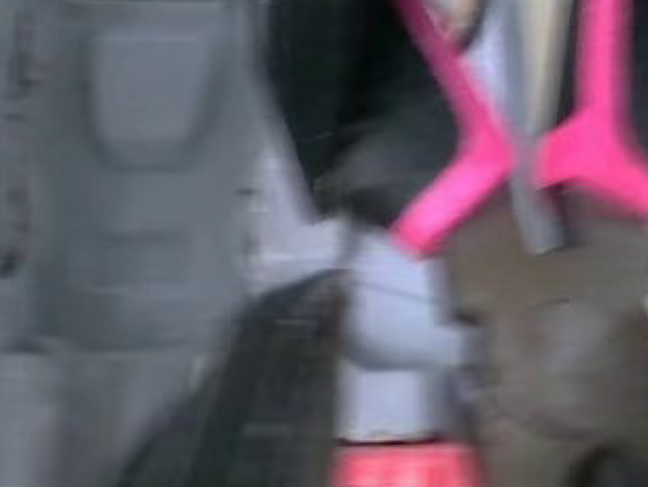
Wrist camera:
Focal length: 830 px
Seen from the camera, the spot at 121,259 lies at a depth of 7.3 inches.
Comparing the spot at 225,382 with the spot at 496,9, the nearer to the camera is the spot at 225,382.
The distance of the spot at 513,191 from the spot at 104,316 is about 4.6 inches.
